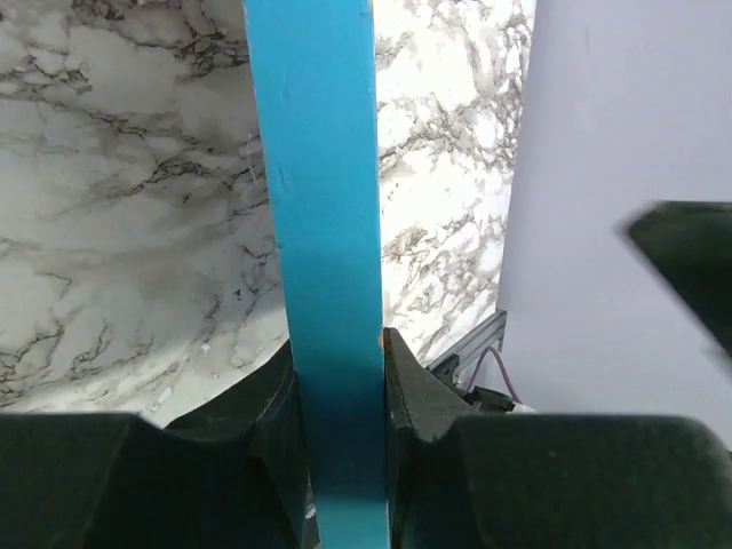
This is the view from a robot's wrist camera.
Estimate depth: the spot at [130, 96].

roughly 24.9 cm

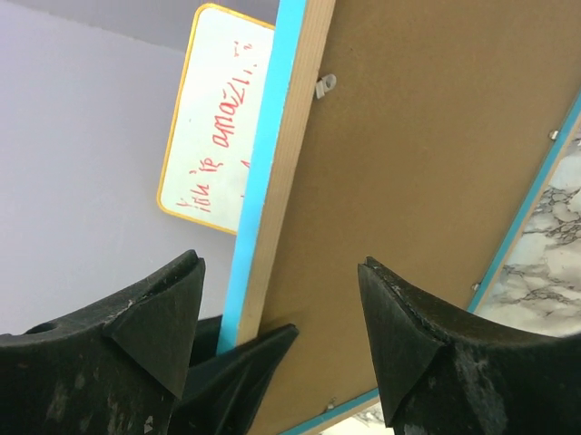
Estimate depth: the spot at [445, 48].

roughly 20.7 cm

